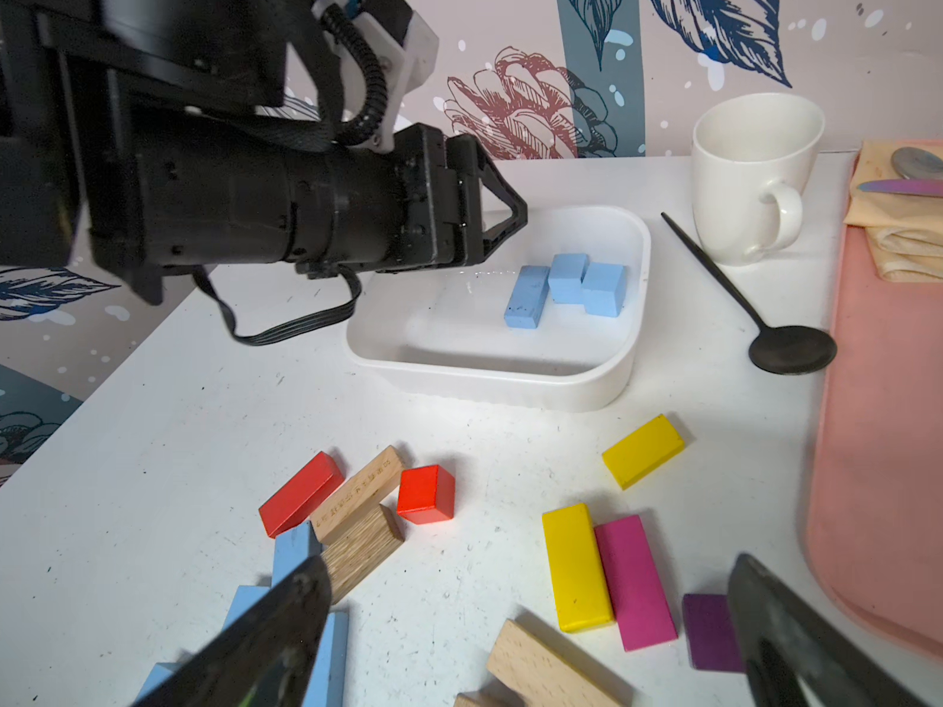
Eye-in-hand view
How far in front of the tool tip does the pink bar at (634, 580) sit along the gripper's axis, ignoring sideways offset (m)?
The pink bar at (634, 580): 0.083 m.
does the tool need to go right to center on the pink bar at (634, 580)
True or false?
True
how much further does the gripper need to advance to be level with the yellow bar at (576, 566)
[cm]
Looks like 8.7 cm.
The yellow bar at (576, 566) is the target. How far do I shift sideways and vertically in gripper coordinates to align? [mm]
Move 25 mm right and 114 mm down.
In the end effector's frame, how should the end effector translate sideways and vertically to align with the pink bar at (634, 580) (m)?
Go 0.058 m right and 0.121 m down.
